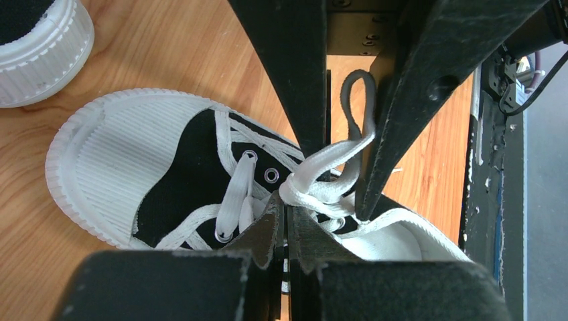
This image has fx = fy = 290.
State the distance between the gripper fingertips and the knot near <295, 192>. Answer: 3.7 cm
